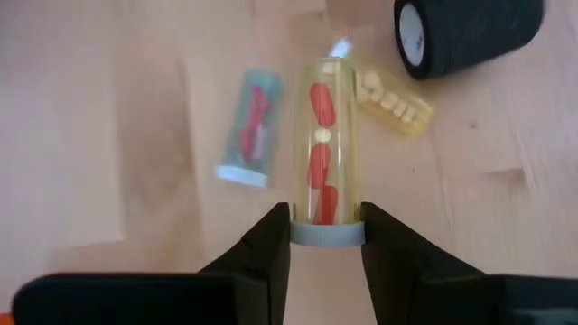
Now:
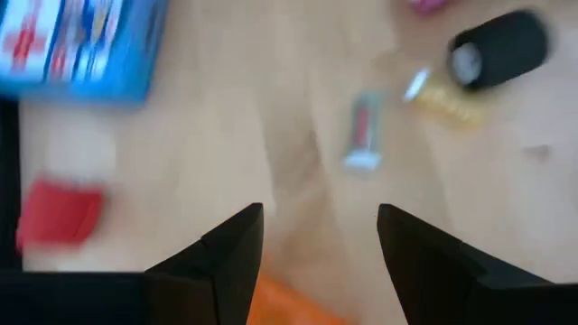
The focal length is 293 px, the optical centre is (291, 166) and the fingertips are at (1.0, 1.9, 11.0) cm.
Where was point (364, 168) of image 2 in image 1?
[249, 183]
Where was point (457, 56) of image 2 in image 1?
[402, 26]
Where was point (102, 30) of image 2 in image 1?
out of view
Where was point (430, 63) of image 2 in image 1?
[371, 31]
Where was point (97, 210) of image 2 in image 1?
out of view
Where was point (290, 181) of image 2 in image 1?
[149, 194]
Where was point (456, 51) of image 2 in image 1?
[402, 19]
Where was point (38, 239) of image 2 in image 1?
out of view
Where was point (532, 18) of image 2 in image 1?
out of view
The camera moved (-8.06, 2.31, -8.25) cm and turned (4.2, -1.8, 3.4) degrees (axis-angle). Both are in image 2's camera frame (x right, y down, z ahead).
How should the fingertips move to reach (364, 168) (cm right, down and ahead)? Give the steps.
Same point in image 1: (249, 183)
Lens distortion: small
With the camera's turn undone = (249, 183) rotated by (-4.2, 1.8, -3.4) degrees = (260, 207)
Parallax in x = 260 − 364 = -104 px
Pixels from centre = 260 − 291 = -31 px
Depth = (focal length × move right − pixels from centre × move ahead) ÷ parallax = (293 × (-8.06) − (-31) × (-8.25)) ÷ (-104) = (-2361.58 − 255.75) ÷ (-104) = -2617.33 ÷ (-104) = 25.2 cm
Right of the camera = (x − centre x) × depth ÷ focal length = (364 − 291) × 25.2 ÷ 293 = 6.3 cm
Down from the camera = (y − centre y) × depth ÷ focal length = (168 − 166) × 25.2 ÷ 293 = 0.2 cm
Offset = (right, down, depth) − fingertips = (6.3, 0.2, 25.2) − (1.0, 1.9, 11.0) = (5.3, -1.7, 14.2) cm
Would closing now pinch that exact spot? no
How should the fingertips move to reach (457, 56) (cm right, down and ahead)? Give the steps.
Same point in image 1: (402, 26)
Lens distortion: small
With the camera's turn undone = (402, 26) rotated by (-4.2, 1.8, -3.4) degrees = (401, 44)
Parallax in x = 401 − 457 = -56 px
Pixels from centre = 401 − 291 = 110 px
Depth = (focal length × move right − pixels from centre × move ahead) ÷ parallax = (293 × (-8.06) − 110 × (-8.25)) ÷ (-56) = (-2361.58 − (-907.5)) ÷ (-56) = -1454.08 ÷ (-56) = 26.0 cm
Right of the camera = (x − centre x) × depth ÷ focal length = (457 − 291) × 26.0 ÷ 293 = 14.7 cm
Down from the camera = (y − centre y) × depth ÷ focal length = (56 − 166) × 26.0 ÷ 293 = -9.8 cm
Offset = (right, down, depth) − fingertips = (14.7, -9.8, 26.0) − (1.0, 1.9, 11.0) = (13.7, -11.7, 15.0) cm
Would closing now pinch that exact spot? no
